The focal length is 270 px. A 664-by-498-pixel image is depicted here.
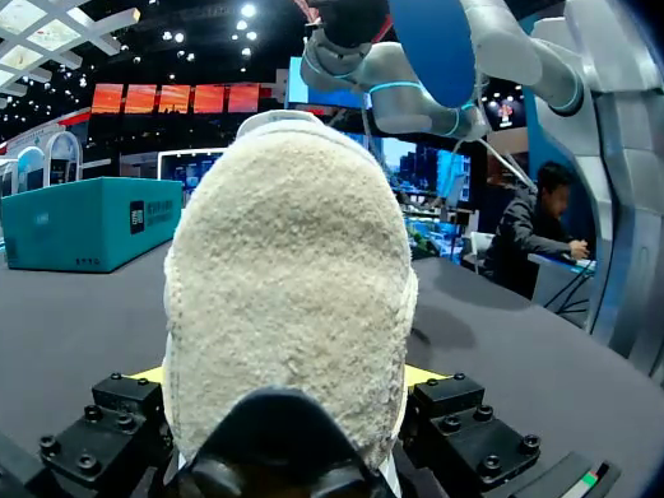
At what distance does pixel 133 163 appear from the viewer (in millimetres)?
4222

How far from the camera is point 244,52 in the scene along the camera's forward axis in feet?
14.120

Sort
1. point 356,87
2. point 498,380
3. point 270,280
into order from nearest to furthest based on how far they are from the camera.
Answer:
point 270,280, point 498,380, point 356,87

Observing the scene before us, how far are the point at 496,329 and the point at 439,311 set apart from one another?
0.223 ft

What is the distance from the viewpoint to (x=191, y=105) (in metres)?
4.405

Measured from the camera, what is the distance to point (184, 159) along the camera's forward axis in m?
4.727

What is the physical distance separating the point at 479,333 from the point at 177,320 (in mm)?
254

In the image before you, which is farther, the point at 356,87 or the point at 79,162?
the point at 79,162

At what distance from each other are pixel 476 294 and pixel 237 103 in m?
5.766

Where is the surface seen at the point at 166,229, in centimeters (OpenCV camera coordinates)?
(-35.7, -4.7, 50.7)

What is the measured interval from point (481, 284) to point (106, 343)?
1.555ft

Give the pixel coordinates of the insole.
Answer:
(430, 27)

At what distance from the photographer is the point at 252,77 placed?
15.018 ft

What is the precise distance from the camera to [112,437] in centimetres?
3.6

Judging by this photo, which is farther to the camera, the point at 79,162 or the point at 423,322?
the point at 79,162

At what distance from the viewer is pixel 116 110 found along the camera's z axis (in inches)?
145.50

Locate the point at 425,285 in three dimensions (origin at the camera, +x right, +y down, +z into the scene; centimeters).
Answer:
(13.0, 4.9, 35.8)

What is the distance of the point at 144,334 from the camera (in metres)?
0.169
